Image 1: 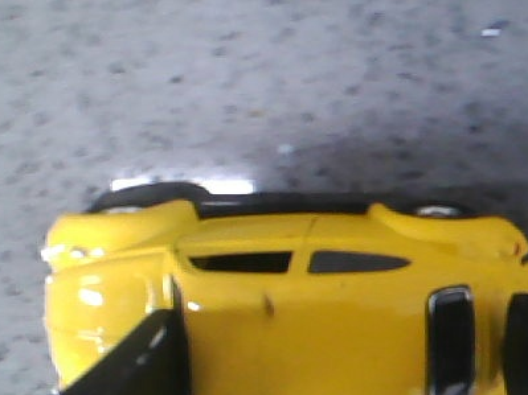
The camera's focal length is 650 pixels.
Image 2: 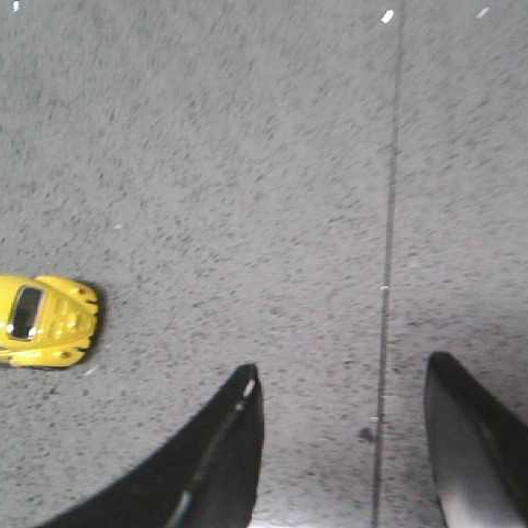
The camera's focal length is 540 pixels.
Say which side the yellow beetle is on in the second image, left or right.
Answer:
Left
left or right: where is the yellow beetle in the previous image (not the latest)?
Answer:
Right
